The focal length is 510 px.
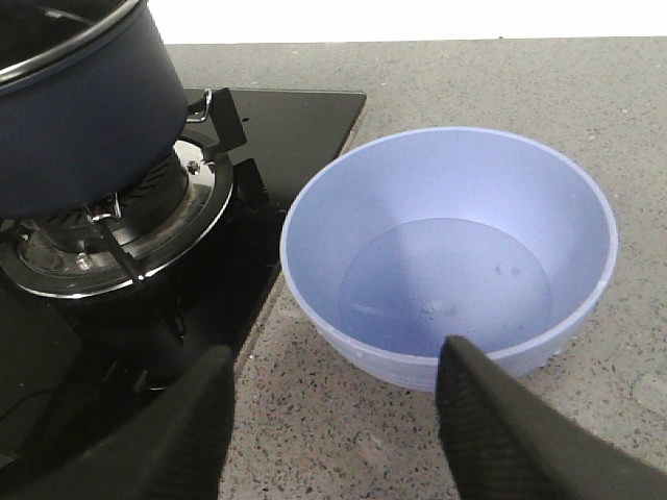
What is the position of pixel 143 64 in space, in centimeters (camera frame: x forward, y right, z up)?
(29.1, -11.0, 9.9)

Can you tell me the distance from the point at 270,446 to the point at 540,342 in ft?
0.463

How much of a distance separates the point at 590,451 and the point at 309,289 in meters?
0.187

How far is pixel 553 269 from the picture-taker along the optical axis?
0.819ft

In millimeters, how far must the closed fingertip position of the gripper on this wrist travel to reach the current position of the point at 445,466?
143

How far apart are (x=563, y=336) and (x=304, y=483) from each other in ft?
0.437

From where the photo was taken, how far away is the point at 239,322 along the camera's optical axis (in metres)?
0.305

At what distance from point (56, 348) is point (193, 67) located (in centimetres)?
35.2

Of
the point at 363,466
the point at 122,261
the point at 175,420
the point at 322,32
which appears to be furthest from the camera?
the point at 322,32

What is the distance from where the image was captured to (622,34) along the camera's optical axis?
45.4cm

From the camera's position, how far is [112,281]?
1.086ft

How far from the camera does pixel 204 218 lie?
35.9 centimetres

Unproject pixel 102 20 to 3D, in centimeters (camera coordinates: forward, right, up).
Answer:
(26.4, -12.0, 11.2)

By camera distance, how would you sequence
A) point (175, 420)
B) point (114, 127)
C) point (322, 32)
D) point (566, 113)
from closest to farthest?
point (175, 420) < point (114, 127) < point (566, 113) < point (322, 32)

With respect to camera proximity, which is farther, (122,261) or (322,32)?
(322,32)

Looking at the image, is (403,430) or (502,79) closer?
(403,430)

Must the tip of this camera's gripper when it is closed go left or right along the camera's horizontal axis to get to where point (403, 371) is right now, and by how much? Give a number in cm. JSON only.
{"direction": "right", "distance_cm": 2.5}

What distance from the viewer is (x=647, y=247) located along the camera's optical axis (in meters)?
0.294

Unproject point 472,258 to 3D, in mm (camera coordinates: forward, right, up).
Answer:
(291, 77, -11)

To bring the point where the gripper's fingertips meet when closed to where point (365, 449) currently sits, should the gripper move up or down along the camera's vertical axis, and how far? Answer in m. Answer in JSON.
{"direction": "down", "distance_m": 0.068}

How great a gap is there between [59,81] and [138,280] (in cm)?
12.8

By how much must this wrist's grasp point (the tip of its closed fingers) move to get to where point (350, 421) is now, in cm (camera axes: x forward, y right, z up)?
(13.6, 0.6, -5.8)

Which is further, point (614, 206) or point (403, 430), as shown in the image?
point (614, 206)

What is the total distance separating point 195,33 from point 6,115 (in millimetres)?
389

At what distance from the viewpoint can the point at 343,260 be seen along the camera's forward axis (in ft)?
0.955

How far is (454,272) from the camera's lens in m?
0.291

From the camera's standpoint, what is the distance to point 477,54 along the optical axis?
1.553 feet
